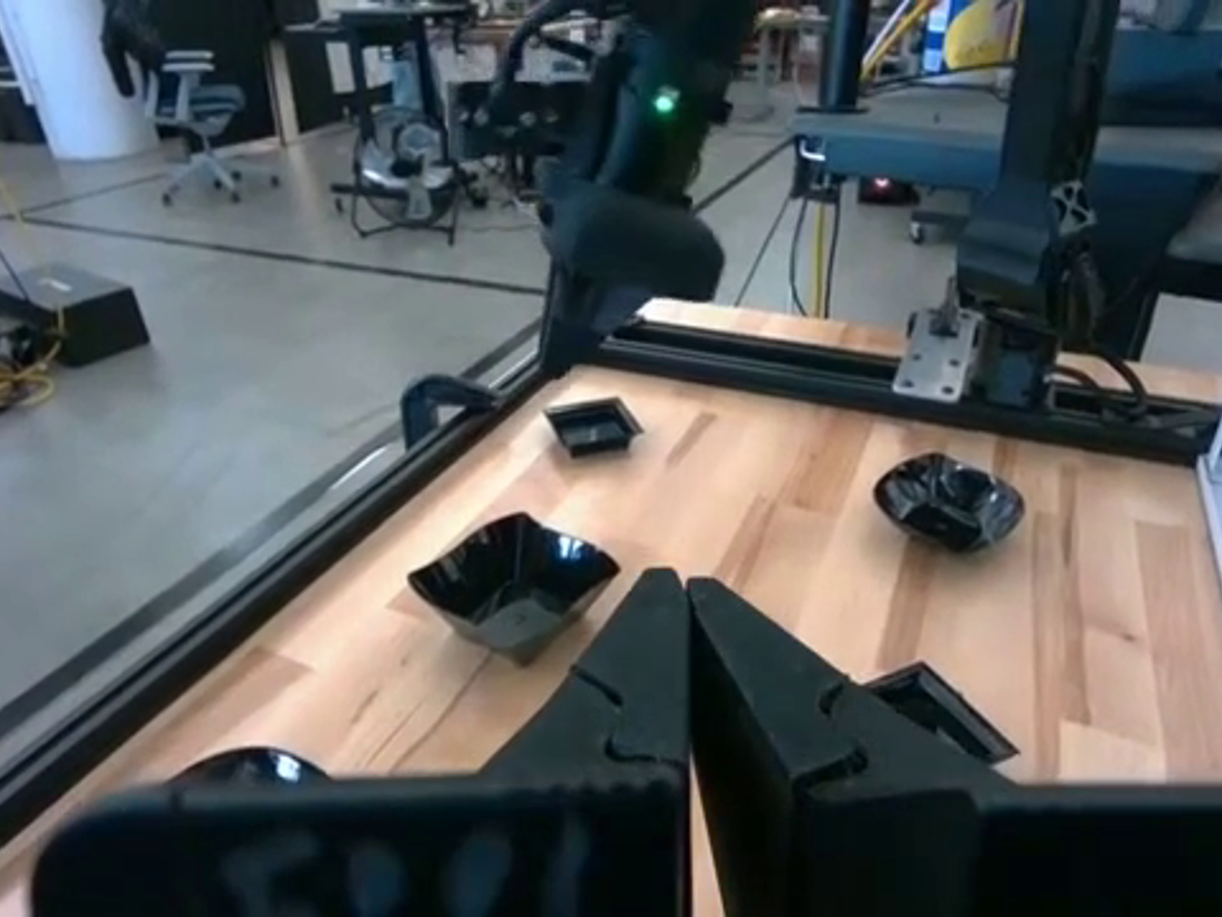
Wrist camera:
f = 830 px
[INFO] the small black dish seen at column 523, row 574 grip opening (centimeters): 7.4
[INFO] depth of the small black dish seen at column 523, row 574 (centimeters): 45.6
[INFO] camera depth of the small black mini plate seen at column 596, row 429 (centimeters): 61.9
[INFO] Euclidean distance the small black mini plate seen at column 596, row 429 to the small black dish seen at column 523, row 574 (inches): 7.4
